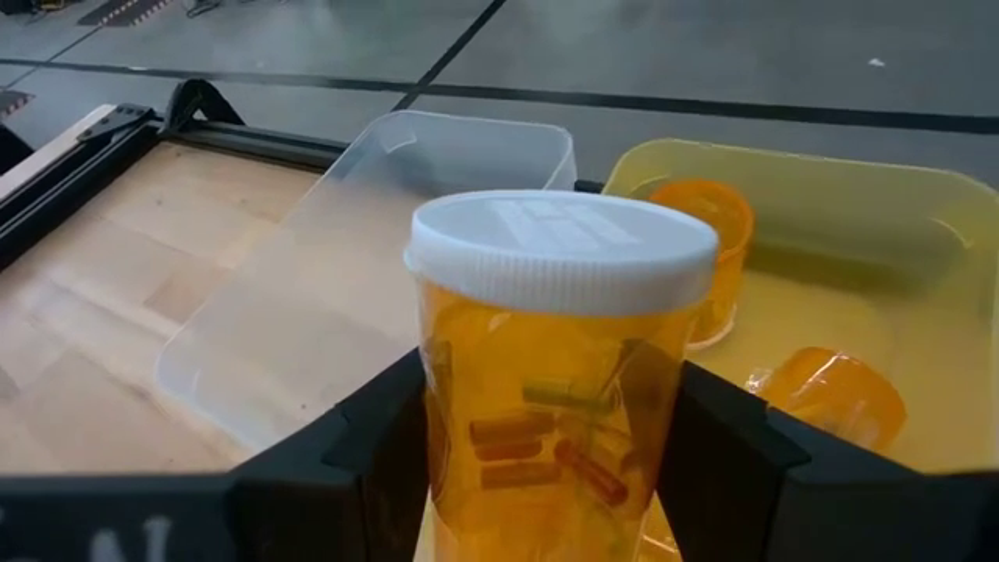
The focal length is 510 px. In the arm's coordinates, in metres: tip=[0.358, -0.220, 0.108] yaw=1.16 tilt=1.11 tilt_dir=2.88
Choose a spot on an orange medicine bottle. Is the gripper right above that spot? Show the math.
Orange medicine bottle: pixel (550, 372)
Spot straight below the gripper: (551, 368)
Offset right in the picture: about 0.006 m
Offset up in the picture: about -0.022 m
Picture right, in the arm's axes = (cos(yaw), sin(yaw)) = (cos(1.16), sin(1.16)) = (0.399, 0.917)
Picture up, in the arm's axes = (-sin(yaw), cos(yaw)) = (-0.917, 0.399)
Move = offset right * picture right + offset up * picture up = 0.006 * (0.399, 0.917) + (-0.022) * (-0.917, 0.399) = (0.023, -0.003) m
New position = tip + move = (0.358, -0.220) + (0.023, -0.003) = (0.381, -0.223) m
Distance to move = sqrt(0.023^2 + (-0.003)^2) = 0.023 m
Lined up (within 0.02 m)? 0.023 >= 0.02, so no
